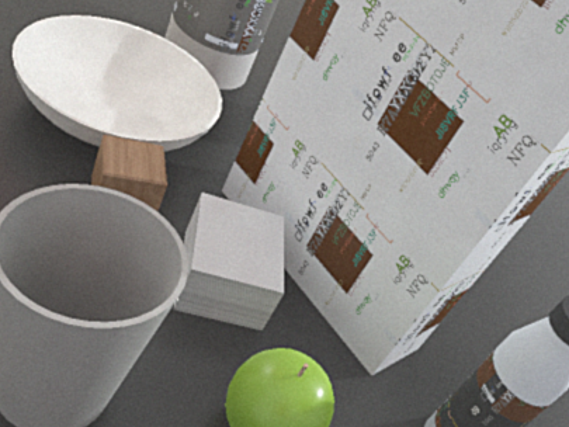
**Question:** Calculate the distance from the box located at (448, 90) to the block located at (233, 263). (in centimeters) No need to be exact.
**Answer:** 17 centimeters

**Question:** Looking at this photo, what's the depth of the cup located at (80, 278)? (in centimeters) No need to be exact.
**Answer:** 37 centimeters

**Question:** Who is nearer to the camera, the block located at (233, 263) or the spot at pixel (557, 100)?
**Answer:** the spot at pixel (557, 100)

**Question:** Please report the distance between the lens and the box located at (448, 90). (in centimeters) No need to be exact.
**Answer:** 38 centimeters

**Question:** Let me know the depth of the spot at pixel (309, 391). (in centimeters) No need to be exact.
**Answer:** 37 centimeters

